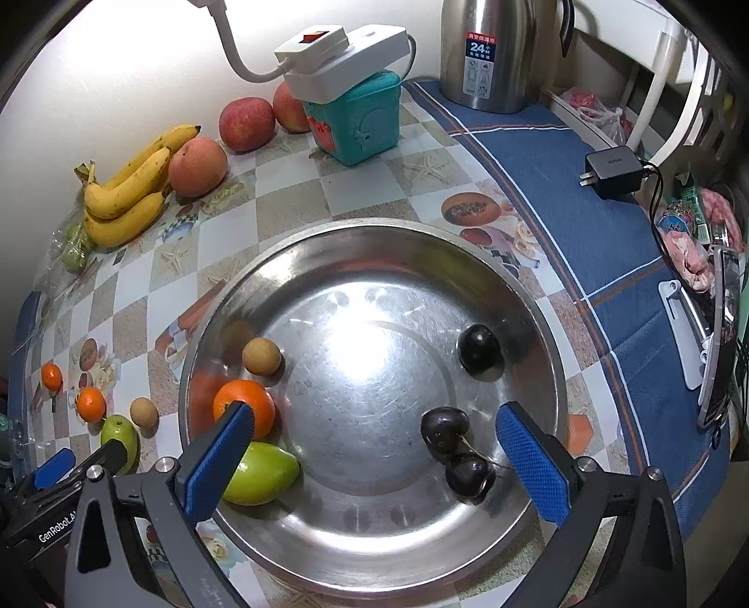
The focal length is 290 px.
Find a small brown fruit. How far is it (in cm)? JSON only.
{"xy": [261, 357], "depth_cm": 17.0}
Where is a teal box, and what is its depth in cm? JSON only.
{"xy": [361, 119], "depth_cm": 20.5}
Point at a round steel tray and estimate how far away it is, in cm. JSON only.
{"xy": [356, 243], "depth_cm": 18.9}
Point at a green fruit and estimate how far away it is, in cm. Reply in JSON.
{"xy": [262, 474], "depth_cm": 13.2}
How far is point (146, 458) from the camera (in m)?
0.168
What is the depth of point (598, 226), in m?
0.206
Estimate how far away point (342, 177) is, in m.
0.248
